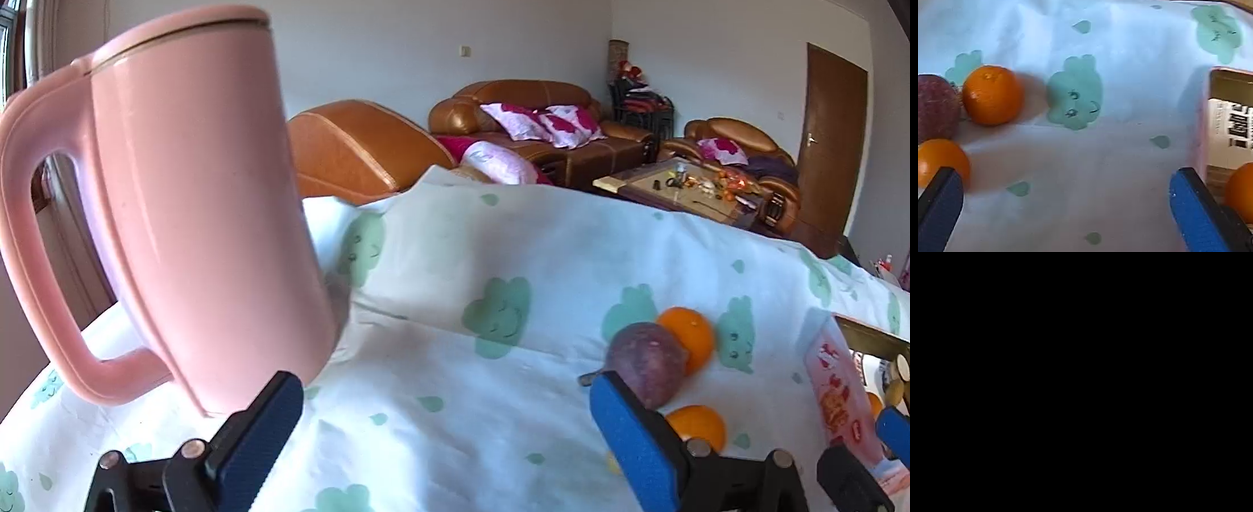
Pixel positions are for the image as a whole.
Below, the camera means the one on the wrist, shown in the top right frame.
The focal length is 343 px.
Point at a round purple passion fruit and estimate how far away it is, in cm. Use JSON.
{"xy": [927, 108], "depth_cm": 20.9}
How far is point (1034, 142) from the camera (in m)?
0.232
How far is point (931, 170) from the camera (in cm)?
18.3
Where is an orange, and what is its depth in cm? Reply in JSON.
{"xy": [994, 94], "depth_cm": 23.6}
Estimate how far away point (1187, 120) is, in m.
0.245
